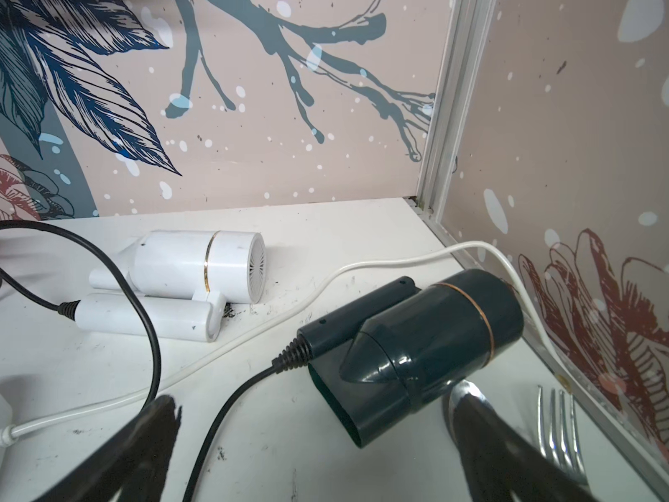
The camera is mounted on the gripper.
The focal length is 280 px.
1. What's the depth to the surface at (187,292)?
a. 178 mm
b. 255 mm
b.
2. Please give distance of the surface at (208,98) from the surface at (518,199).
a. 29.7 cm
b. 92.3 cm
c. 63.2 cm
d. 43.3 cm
d.
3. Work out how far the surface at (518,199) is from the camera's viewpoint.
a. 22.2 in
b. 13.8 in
b.
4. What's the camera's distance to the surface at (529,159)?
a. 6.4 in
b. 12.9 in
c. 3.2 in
b.
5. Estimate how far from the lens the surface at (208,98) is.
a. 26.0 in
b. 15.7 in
b.
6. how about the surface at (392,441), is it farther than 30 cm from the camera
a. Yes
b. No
b.
